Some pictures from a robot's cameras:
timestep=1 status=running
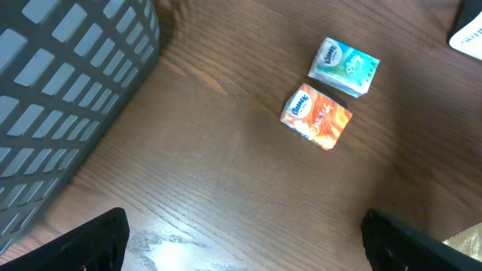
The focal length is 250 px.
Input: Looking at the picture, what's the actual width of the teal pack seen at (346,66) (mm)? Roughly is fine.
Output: Just about 53 millimeters.
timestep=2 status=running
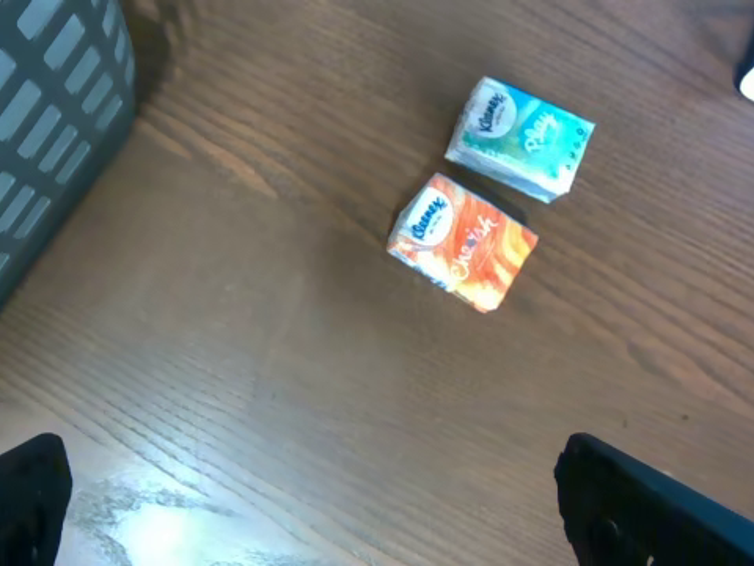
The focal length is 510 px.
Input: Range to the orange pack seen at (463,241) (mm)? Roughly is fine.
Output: The orange pack seen at (463,241) sits about 299 millimeters away.
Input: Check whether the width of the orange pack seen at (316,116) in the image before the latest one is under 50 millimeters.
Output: no
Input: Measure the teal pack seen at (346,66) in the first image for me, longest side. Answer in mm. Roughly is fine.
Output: Roughly 77 millimeters at its longest.
